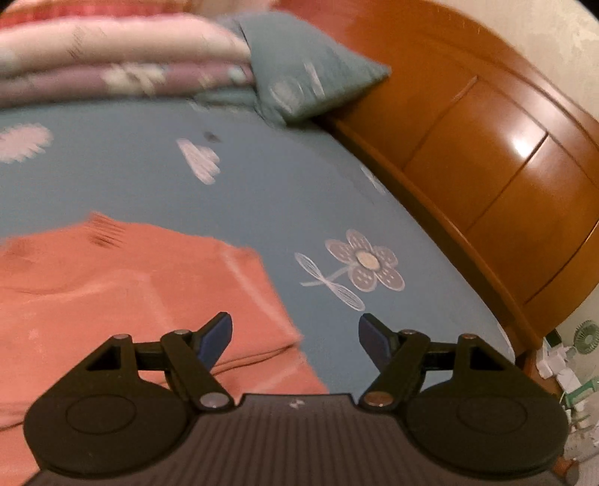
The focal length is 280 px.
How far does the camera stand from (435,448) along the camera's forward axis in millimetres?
41

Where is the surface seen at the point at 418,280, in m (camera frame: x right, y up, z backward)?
(0.247, -0.058, -0.525)

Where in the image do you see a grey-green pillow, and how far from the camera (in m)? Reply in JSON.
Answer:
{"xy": [310, 75], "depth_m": 0.681}

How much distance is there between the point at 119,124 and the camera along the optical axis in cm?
45.9

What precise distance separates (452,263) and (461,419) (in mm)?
709

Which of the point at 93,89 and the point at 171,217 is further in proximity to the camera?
the point at 93,89

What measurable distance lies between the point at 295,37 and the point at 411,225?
680mm

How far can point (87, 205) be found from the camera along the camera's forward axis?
0.31 meters

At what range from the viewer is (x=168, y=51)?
0.53 metres

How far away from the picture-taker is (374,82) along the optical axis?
732 mm

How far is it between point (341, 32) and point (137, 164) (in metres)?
0.91

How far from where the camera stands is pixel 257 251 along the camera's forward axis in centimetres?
39.3

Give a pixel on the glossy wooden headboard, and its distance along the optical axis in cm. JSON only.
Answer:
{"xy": [486, 168], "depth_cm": 56.6}

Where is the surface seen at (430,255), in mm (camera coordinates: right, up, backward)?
(327, -7, -623)

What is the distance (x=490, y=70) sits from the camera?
51.8 centimetres

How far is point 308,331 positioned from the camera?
339mm

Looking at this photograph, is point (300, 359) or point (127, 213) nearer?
point (300, 359)

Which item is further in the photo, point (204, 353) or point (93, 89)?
point (93, 89)

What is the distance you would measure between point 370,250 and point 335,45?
690 millimetres
